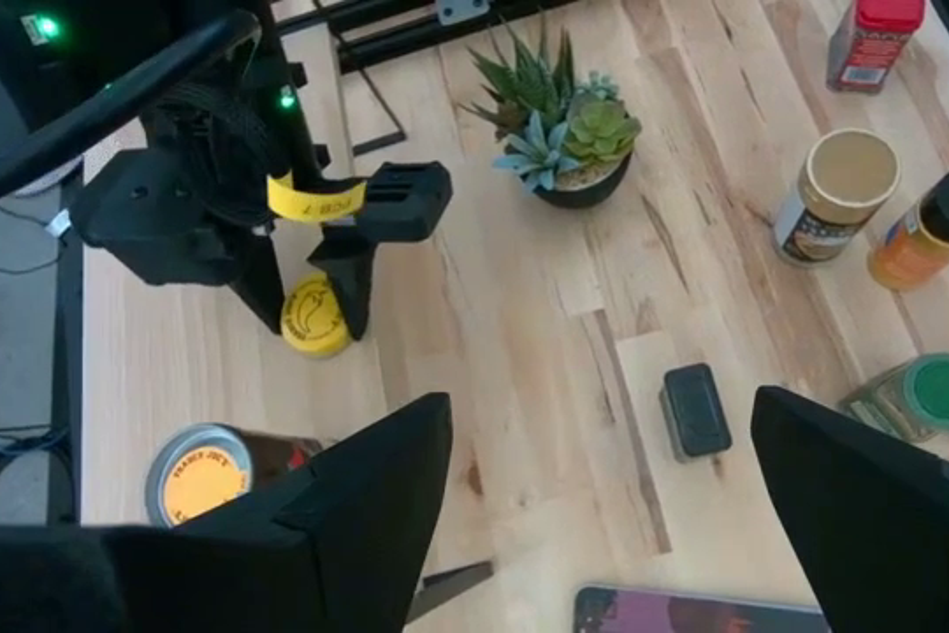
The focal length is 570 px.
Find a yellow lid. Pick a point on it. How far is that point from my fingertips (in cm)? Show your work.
Where the fingertips would meet: pixel (607, 422), depth ≈ 11.0 cm
Yellow lid: pixel (313, 327), depth ≈ 33.0 cm
Forward = object depth - fingertip depth = 33.0 - 11.0 = 22.0 cm
Right of the fingertips ≈ -15.0 cm
Down from the fingertips ≈ -1.6 cm
Total distance = sqrt(forward^2 + right^2 + down^2) = sqrt(22.0^2 + (-15.0)^2 + (-1.6)^2) = 26.7 cm
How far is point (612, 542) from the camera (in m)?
0.427
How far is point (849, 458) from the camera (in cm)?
7.7
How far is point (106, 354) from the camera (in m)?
0.363
